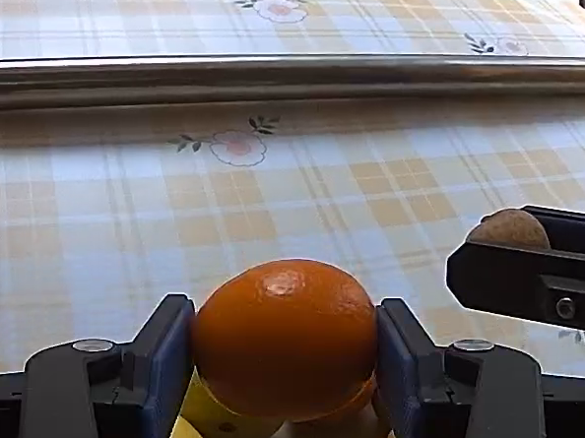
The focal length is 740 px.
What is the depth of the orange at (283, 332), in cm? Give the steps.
Actual size ~ 3.2 cm
Edge pixels: (283, 260), (283, 419)
Apparent size = 419 - 260 = 159 px
Distance from the camera = focal length * actual size / apparent size = 740 * 3.2 / 159 = 14.9 cm
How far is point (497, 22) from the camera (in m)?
0.602
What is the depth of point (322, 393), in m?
0.137
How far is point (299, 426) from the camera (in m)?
0.279
